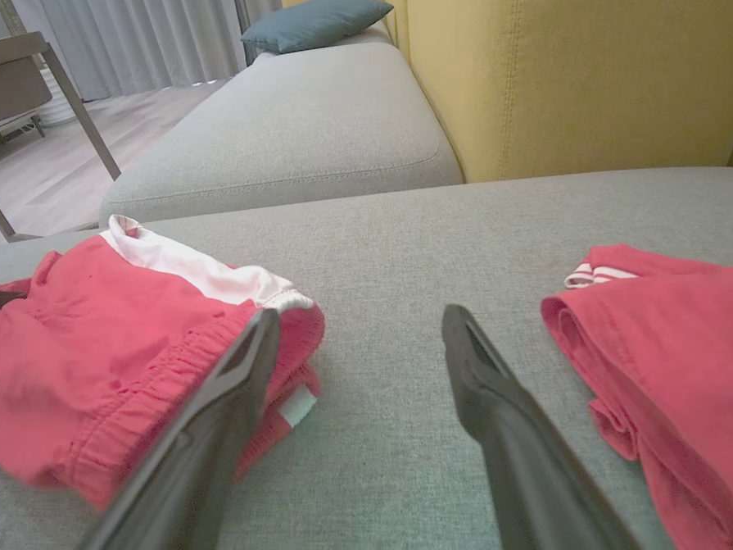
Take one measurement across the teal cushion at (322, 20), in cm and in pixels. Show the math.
Physical span ≈ 51.6 cm
Edge pixels: (253, 45), (381, 1)
Span in pixels = sqrt((381 - 253)^2 + (45 - 1)^2) = 135 px
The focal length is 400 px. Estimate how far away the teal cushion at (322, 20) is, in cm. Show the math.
Distance from the camera = focal length * physical span / span in pixels = 400 * 51.6 / 135 = 152.9 cm
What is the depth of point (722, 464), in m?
0.12
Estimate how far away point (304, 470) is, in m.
0.17
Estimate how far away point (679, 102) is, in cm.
42.6
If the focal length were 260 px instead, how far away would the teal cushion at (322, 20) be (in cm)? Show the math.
Distance from the camera = focal length * physical span / span in pixels = 260 * 51.6 / 135 = 99.4 cm
